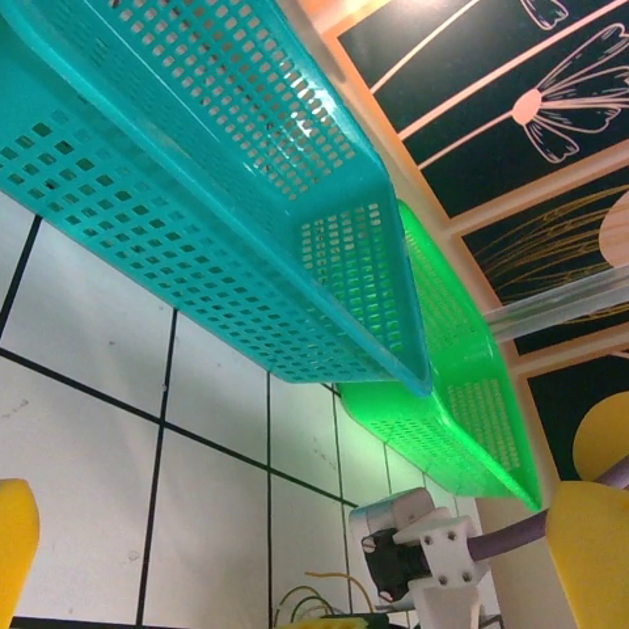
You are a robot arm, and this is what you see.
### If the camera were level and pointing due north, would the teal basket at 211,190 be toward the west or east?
west

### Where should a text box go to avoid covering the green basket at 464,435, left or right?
left

